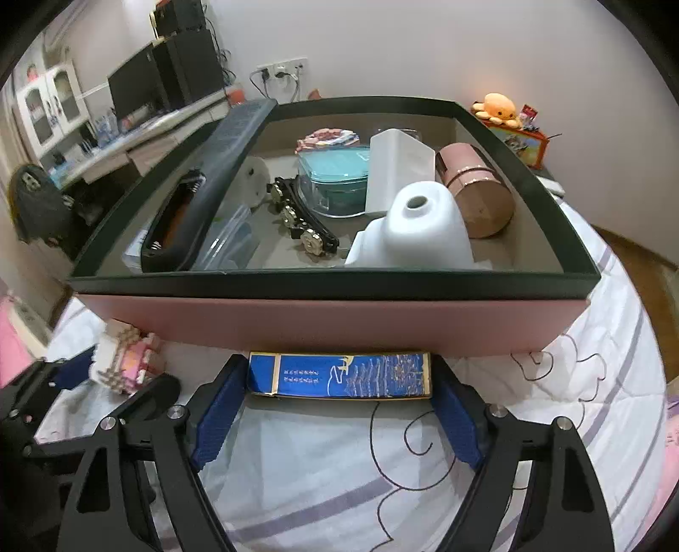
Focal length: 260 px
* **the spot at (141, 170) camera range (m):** 0.822
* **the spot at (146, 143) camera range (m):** 0.714
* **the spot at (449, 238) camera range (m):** 0.089
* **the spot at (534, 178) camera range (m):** 0.105
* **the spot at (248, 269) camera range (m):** 0.084
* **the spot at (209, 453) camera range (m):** 0.067
